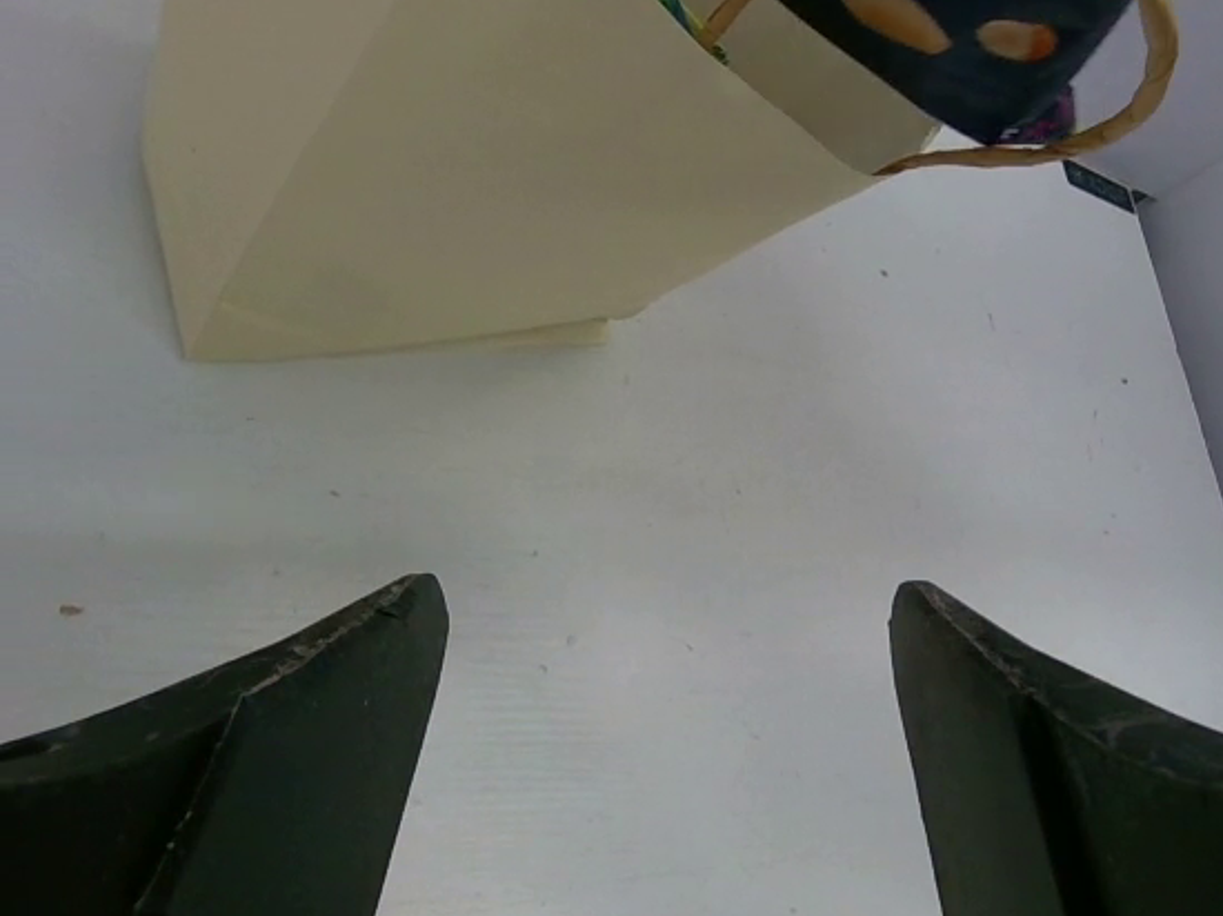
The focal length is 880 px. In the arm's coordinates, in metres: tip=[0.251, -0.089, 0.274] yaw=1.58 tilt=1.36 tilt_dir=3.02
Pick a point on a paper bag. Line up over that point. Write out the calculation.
Paper bag: at (403, 152)
Spot straight below the gripper: (339, 771)
Error right in the image ≈ -0.046 m, after correcting for the viewing angle (in raw pixels, the point is right of the landing spot)
Error up in the image ≈ 0.151 m
Image right, in the arm's axes = (cos(yaw), sin(yaw)) = (cos(1.58), sin(1.58)) = (-0.009, 1.000)
Image up, in the arm's axes = (-sin(yaw), cos(yaw)) = (-1.000, -0.009)
Move = error right × image right + error up × image up = -0.046 × (-0.009, 1.000) + 0.151 × (-1.000, -0.009) = (-0.151, -0.047) m
Target = tip + move = (0.251, -0.089) + (-0.151, -0.047) = (0.100, -0.136) m
Length of the move = √((-0.151)² + (-0.047)²) = 0.158 m
Lined up before the move (within 0.02 m)? 0.158 ≥ 0.02, so no
